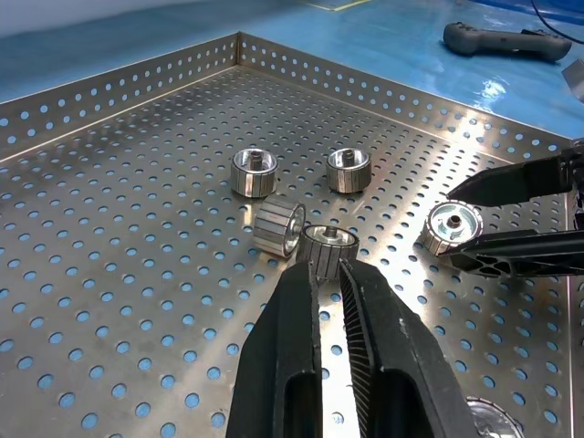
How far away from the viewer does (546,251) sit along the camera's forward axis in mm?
193

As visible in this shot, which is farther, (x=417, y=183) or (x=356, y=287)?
(x=417, y=183)

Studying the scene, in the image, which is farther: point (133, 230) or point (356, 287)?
point (133, 230)

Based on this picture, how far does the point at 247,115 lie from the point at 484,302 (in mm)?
281

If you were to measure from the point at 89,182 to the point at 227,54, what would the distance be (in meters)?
0.274

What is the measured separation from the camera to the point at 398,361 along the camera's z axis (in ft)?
0.207

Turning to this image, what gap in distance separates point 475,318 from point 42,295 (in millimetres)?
255

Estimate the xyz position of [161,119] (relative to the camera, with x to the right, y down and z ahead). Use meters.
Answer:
(-0.130, -0.102, 0.355)

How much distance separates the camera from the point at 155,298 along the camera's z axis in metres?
0.207

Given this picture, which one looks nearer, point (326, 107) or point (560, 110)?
point (326, 107)

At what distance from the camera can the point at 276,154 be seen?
1.087 feet

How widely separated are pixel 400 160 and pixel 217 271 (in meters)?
0.215

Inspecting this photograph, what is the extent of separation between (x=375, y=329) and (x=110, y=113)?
36.3cm

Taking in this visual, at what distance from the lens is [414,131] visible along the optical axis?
39.5cm

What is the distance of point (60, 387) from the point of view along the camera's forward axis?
0.165m

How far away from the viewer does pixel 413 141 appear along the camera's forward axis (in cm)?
38.0

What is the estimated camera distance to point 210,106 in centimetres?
38.6

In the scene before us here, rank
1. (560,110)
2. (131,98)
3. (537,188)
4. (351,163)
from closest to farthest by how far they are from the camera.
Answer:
(537,188) < (351,163) < (131,98) < (560,110)

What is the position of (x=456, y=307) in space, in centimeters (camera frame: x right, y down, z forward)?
(10.3, 5.4, 22.5)

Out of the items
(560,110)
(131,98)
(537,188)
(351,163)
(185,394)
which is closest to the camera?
(185,394)

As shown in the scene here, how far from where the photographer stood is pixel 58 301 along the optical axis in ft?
0.648

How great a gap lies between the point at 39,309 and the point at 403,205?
0.844ft

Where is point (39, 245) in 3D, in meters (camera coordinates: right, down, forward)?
(-0.161, 0.015, 0.226)
